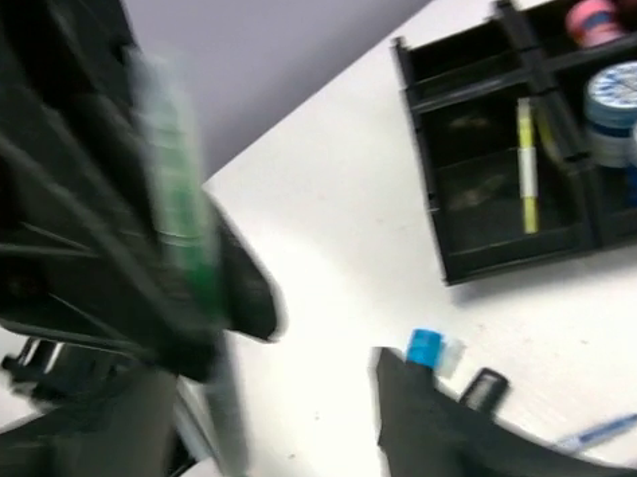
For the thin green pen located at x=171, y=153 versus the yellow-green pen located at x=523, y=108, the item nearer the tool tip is the thin green pen.
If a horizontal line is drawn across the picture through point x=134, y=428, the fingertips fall above it.
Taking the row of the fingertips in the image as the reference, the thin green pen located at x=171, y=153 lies above it.
